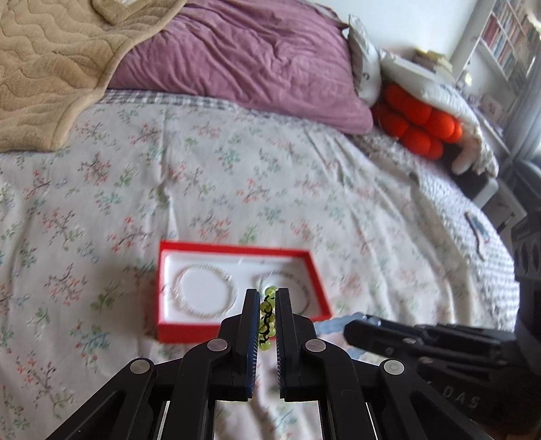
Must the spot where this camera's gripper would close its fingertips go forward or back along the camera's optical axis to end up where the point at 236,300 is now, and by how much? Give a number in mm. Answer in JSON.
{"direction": "forward", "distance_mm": 119}

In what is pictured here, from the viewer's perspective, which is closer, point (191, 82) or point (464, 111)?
point (191, 82)

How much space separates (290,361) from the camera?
0.07 meters

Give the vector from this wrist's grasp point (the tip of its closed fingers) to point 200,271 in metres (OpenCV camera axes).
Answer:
(-0.075, 0.012, 0.126)

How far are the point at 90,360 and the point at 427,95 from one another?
102.1 cm

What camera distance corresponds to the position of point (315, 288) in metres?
0.28

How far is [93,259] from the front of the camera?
0.785 ft

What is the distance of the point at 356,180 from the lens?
51.8 centimetres

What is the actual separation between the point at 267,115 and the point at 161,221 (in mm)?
424

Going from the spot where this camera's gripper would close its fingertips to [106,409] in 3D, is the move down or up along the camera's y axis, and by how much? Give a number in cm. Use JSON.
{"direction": "down", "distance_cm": 1.6}

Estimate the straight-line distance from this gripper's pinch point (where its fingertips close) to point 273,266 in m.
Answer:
0.17

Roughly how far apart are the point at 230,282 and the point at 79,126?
1.301 feet

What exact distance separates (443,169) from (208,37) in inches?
38.94

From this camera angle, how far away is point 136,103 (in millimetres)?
410

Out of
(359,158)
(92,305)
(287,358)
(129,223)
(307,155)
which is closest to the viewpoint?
(287,358)

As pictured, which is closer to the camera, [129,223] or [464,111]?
[129,223]

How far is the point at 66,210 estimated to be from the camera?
25.9 centimetres

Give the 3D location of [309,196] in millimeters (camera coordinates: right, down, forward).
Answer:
(73, -59, 459)

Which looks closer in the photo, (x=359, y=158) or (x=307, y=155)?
(x=307, y=155)

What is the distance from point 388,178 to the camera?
0.57 metres

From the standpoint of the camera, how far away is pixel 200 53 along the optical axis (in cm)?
49.3

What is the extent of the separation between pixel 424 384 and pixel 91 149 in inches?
18.41

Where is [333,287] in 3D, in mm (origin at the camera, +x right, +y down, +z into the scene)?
(91, 87, 345)

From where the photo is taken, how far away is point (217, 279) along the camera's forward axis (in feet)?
0.85

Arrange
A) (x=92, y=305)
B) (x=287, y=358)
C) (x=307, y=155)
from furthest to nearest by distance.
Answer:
(x=307, y=155) > (x=92, y=305) > (x=287, y=358)

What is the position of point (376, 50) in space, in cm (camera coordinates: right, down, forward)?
(41.4, -69.4, 72.1)

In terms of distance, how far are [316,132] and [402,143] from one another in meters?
0.45
